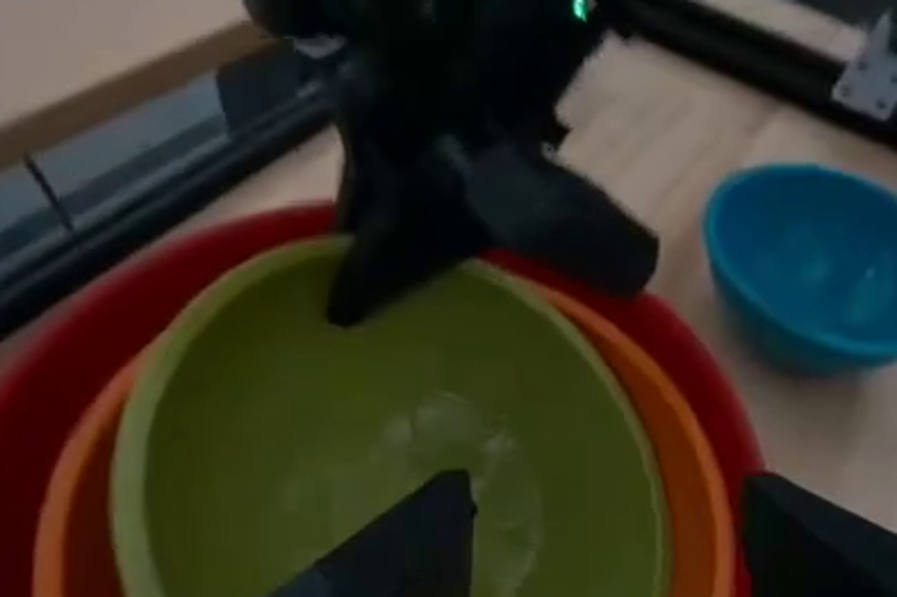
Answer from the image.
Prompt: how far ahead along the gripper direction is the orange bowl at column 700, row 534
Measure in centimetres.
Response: 12.6 cm.

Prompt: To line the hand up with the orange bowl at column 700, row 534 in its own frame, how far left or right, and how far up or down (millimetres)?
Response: You'd move 39 mm right and 81 mm down.

